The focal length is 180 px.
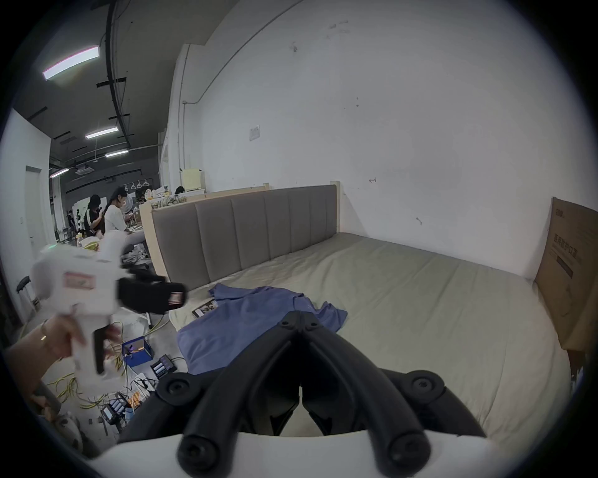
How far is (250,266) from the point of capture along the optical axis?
0.832m

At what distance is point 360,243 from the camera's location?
1074 mm

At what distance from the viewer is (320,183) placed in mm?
1378

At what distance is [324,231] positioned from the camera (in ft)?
3.933

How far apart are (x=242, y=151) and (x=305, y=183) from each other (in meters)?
1.154

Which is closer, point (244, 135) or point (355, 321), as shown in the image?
point (355, 321)

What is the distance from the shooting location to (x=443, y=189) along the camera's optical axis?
0.763 m

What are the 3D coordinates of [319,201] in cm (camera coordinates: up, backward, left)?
(24.2, -110.2, -12.9)

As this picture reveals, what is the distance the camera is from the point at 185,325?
0.435m

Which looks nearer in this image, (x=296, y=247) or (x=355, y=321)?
(x=355, y=321)

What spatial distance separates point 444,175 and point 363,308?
34.49 inches

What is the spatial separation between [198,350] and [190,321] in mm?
140

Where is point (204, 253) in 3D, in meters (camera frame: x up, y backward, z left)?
(-0.057, -0.656, 0.385)

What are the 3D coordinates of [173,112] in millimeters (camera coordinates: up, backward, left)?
(3061, -2827, 3016)

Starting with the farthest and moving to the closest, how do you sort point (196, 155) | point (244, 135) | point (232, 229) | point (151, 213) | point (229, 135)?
point (196, 155), point (229, 135), point (244, 135), point (232, 229), point (151, 213)

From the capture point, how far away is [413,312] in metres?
0.457

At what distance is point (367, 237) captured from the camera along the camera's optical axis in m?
1.180

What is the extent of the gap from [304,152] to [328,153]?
25.0cm

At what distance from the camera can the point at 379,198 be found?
3.542ft

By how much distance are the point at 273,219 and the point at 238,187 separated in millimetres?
1732

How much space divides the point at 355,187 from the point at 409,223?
0.449 meters

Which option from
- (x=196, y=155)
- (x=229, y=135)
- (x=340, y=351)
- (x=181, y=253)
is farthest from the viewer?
(x=196, y=155)

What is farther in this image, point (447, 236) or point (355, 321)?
point (447, 236)
